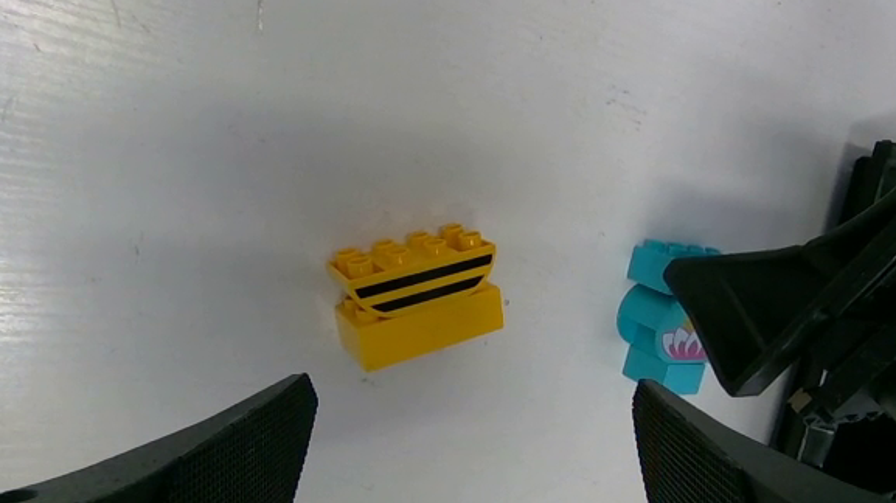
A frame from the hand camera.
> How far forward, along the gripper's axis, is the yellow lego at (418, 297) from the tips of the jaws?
around 74 mm
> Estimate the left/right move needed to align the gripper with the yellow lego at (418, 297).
left: 25 mm
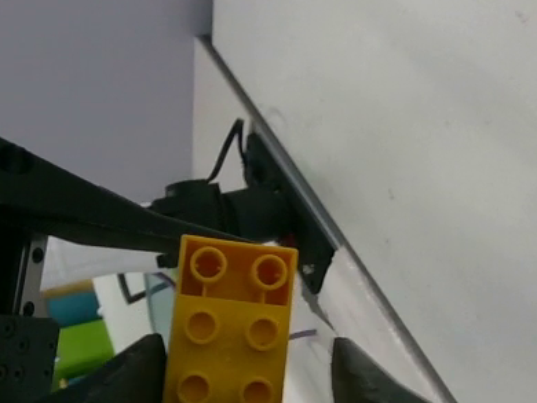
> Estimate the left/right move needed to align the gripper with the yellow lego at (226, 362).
left: 5 mm
